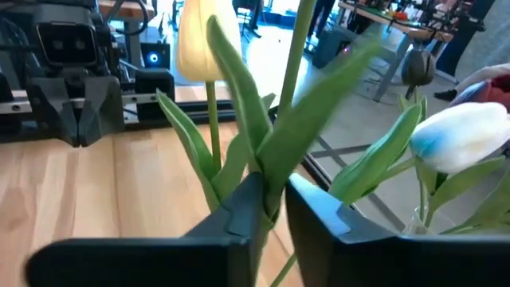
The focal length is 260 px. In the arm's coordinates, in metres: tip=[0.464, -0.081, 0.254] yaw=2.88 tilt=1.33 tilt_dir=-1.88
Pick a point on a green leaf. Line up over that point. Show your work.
Green leaf: pixel (188, 134)
Where the gripper would land: (278, 185)
Gap right in the image ≈ -0.048 m
Gap up in the image ≈ 0.051 m
Image right, in the arm's axes = (cos(yaw), sin(yaw)) = (cos(2.88), sin(2.88)) = (-0.966, 0.259)
Image up, in the arm's axes = (-sin(yaw), cos(yaw)) = (-0.259, -0.966)
Move = gap right × image right + gap up × image up = -0.048 × (-0.966, 0.259) + 0.051 × (-0.259, -0.966) = (0.033, -0.062) m
Target = tip + move = (0.464, -0.081) + (0.033, -0.062) = (0.497, -0.143) m
Length of the move = √(0.033² + (-0.062)²) = 0.070 m
Already lined up (within 0.02 m)? 0.070 ≥ 0.02, so no
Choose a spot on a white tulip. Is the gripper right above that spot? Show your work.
White tulip: pixel (460, 135)
Where the gripper would land: (278, 185)
Gap right in the image ≈ 0.100 m
Gap up in the image ≈ 0.037 m
Image right, in the arm's axes = (cos(yaw), sin(yaw)) = (cos(2.88), sin(2.88)) = (-0.966, 0.259)
Image up, in the arm's axes = (-sin(yaw), cos(yaw)) = (-0.259, -0.966)
Move = gap right × image right + gap up × image up = 0.100 × (-0.966, 0.259) + 0.037 × (-0.259, -0.966) = (-0.106, -0.010) m
Target = tip + move = (0.464, -0.081) + (-0.106, -0.010) = (0.358, -0.091) m
Length of the move = √((-0.106)² + (-0.010)²) = 0.106 m
Lined up (within 0.02 m)? 0.106 ≥ 0.02, so no
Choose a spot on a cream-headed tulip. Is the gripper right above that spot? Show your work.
Cream-headed tulip: pixel (197, 66)
Where the gripper would land: (278, 185)
Gap right in the image ≈ -0.046 m
Gap up in the image ≈ 0.056 m
Image right, in the arm's axes = (cos(yaw), sin(yaw)) = (cos(2.88), sin(2.88)) = (-0.966, 0.259)
Image up, in the arm's axes = (-sin(yaw), cos(yaw)) = (-0.259, -0.966)
Move = gap right × image right + gap up × image up = -0.046 × (-0.966, 0.259) + 0.056 × (-0.259, -0.966) = (0.030, -0.066) m
Target = tip + move = (0.464, -0.081) + (0.030, -0.066) = (0.494, -0.147) m
Length of the move = √(0.030² + (-0.066)²) = 0.072 m
Lined up (within 0.02 m)? 0.072 ≥ 0.02, so no
